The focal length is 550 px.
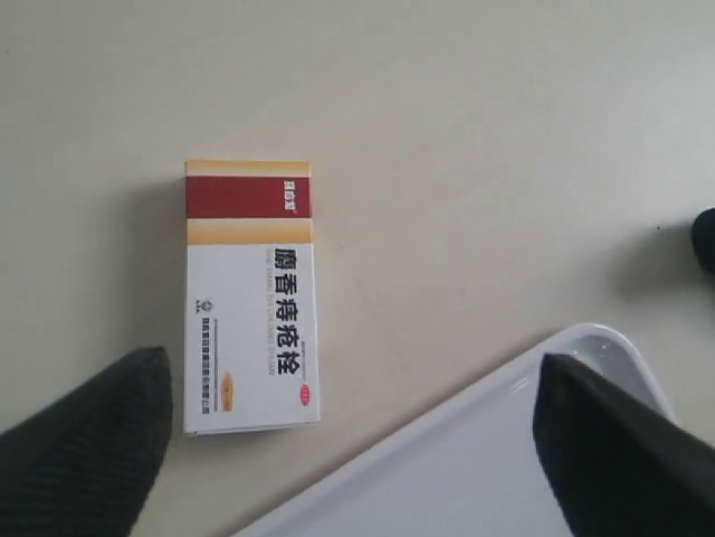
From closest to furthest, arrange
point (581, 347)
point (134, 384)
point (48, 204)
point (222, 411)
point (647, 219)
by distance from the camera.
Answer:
point (134, 384) < point (222, 411) < point (48, 204) < point (581, 347) < point (647, 219)

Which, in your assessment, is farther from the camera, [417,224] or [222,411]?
[417,224]

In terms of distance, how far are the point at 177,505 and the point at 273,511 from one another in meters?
0.045

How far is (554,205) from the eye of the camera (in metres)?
0.318

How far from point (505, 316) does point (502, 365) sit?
0.026 m

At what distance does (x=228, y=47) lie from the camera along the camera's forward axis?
30.3cm

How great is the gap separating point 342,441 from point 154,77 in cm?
21.2

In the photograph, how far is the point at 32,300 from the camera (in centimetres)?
26.5

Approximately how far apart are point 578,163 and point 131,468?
29.5cm

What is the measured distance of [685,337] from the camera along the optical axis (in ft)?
1.038

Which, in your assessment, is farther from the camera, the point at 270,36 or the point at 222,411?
the point at 270,36

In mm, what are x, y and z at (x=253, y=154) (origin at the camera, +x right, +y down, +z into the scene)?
(-55, -47, 294)

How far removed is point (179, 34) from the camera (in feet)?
0.983

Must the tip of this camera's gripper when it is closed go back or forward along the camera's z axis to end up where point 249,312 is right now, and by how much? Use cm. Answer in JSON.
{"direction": "forward", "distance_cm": 12.9}

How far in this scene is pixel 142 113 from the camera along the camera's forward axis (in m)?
0.289

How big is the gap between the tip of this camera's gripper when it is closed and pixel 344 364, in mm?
166

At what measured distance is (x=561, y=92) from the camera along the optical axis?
0.331 meters

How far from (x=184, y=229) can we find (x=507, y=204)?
17.7 cm

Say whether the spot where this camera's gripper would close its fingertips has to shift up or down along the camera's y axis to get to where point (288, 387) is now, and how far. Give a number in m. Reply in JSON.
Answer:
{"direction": "down", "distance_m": 0.033}

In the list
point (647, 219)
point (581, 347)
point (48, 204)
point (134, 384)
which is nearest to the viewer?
point (134, 384)

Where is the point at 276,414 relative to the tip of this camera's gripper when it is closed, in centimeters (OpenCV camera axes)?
(-3.7, 4.4, 12.5)

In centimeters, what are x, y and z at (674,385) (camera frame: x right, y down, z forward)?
(17.8, 7.9, 31.0)

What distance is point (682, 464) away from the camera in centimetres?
7.7

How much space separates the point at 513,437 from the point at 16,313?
0.254 metres

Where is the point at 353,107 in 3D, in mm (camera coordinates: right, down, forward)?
(-1, -76, 308)

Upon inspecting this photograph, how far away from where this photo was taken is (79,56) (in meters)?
0.289

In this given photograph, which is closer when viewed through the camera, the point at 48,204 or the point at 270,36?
the point at 48,204
